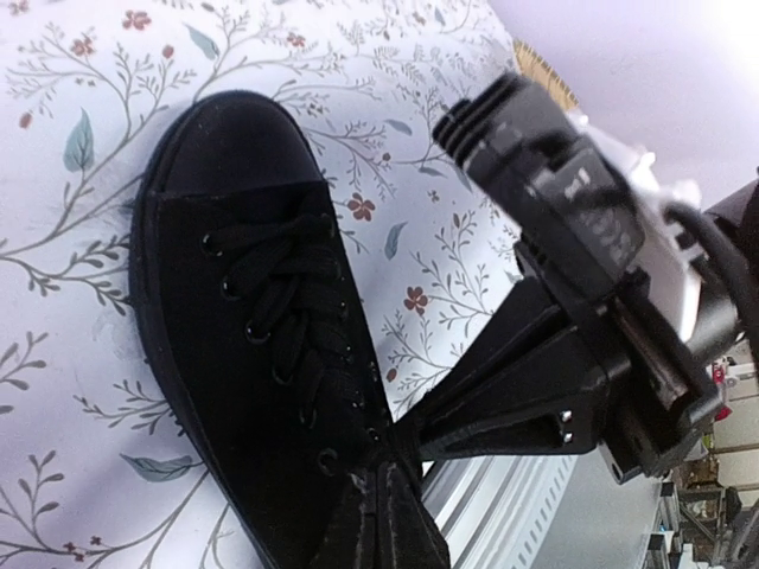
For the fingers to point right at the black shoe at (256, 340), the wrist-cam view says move up.
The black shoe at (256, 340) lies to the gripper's left.
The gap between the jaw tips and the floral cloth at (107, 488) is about 10.5 cm.
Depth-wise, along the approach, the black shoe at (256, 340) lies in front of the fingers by 4.4 cm.
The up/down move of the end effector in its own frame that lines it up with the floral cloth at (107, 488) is 3.1 cm down.
